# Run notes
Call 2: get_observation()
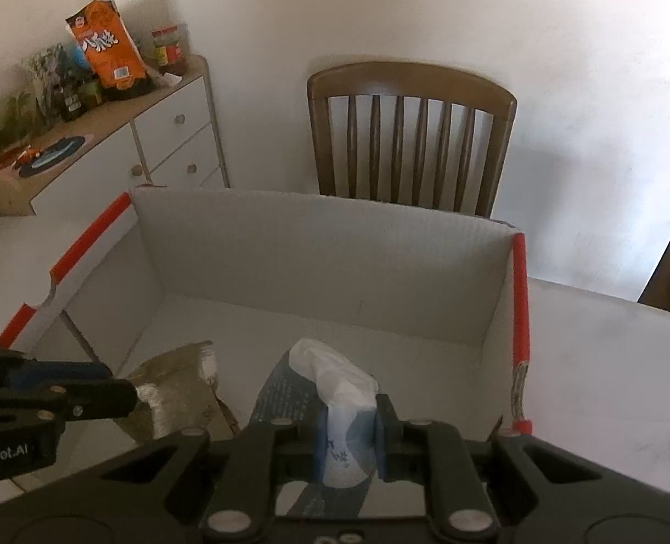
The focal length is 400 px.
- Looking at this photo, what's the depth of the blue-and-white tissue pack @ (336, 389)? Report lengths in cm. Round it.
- about 12 cm
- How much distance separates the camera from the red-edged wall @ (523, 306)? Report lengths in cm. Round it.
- about 18 cm
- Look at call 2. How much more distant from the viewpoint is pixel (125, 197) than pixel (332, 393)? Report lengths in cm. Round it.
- about 16 cm
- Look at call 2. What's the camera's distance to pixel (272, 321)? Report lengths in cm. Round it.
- about 32 cm
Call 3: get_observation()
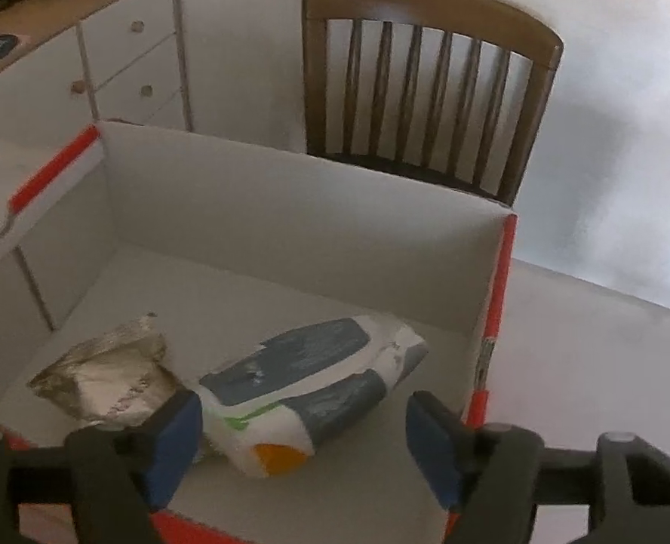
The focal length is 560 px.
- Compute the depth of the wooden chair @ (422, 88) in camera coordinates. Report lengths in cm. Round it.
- about 101 cm
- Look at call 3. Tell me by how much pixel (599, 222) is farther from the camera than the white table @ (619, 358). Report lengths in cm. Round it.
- about 74 cm
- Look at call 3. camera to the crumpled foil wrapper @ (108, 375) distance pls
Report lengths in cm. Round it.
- about 29 cm
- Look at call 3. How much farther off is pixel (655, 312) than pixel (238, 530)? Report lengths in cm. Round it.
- about 13 cm
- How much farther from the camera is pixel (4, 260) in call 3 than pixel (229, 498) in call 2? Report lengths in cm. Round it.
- 23 cm
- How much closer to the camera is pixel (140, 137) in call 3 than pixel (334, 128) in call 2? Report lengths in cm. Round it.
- 59 cm
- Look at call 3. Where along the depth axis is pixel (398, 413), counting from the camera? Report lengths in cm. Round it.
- about 33 cm
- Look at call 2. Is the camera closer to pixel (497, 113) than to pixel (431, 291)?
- no
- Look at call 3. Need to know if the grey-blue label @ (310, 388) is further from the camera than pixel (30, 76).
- no
